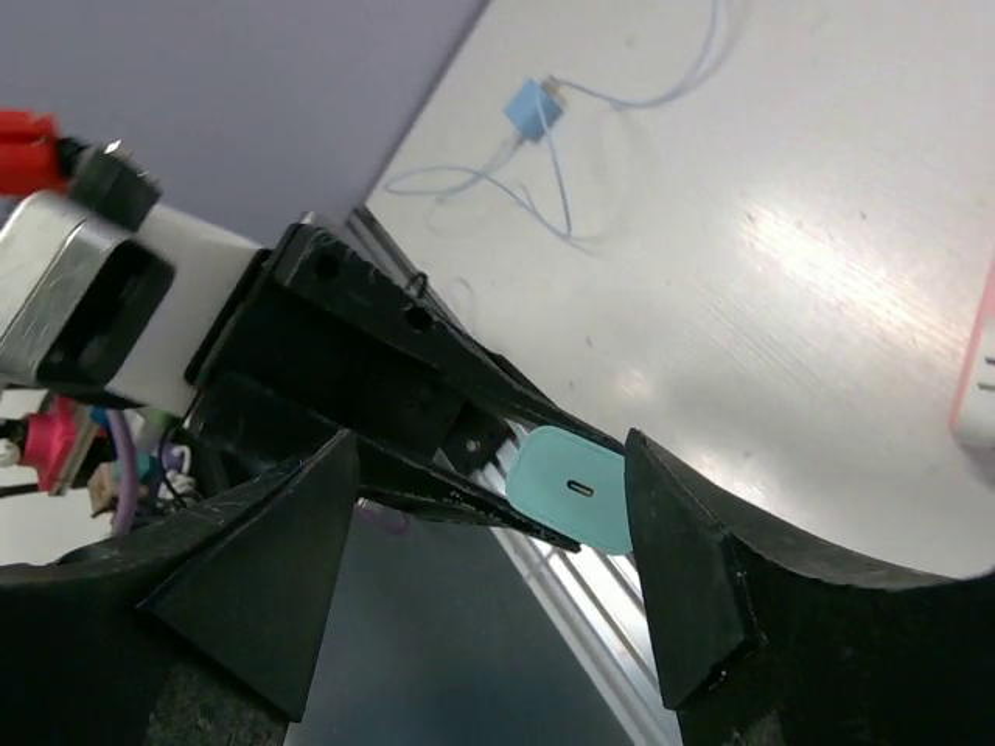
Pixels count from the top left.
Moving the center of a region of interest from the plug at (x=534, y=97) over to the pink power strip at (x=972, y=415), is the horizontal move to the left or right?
right
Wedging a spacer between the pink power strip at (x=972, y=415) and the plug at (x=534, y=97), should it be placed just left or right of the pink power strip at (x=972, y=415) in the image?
left
